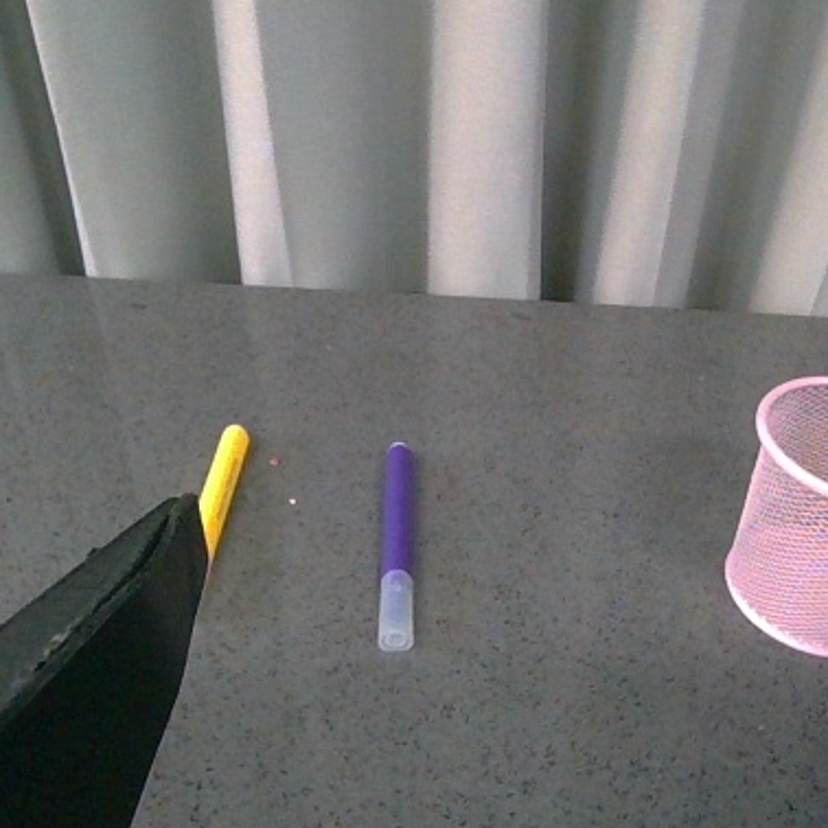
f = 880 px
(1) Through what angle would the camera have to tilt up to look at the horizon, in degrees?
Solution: 35°
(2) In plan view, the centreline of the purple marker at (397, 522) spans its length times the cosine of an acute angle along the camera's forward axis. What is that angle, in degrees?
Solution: 0°
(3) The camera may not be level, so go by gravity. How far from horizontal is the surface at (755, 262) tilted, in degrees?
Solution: 85°
